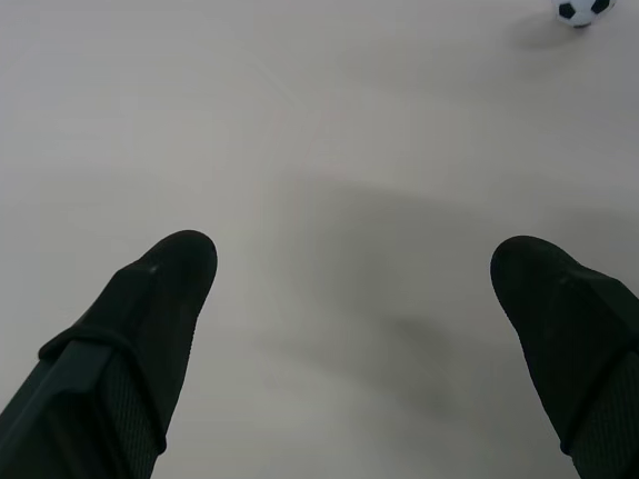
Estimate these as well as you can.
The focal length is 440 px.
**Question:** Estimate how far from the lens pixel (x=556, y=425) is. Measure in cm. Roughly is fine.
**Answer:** Around 8cm.

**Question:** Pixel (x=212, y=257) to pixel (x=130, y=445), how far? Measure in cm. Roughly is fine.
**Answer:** Around 5cm.

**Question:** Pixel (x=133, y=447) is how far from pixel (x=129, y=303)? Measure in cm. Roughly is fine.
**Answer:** Around 2cm.

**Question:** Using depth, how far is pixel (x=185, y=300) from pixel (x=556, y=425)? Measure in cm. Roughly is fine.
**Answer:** Around 7cm.

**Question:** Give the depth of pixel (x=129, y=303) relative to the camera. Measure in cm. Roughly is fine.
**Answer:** Around 7cm.

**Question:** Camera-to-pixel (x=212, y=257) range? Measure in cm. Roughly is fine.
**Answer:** Around 10cm.

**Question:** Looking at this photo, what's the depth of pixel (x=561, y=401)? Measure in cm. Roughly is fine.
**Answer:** Around 8cm.

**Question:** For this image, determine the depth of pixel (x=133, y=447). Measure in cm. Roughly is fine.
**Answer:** Around 7cm.

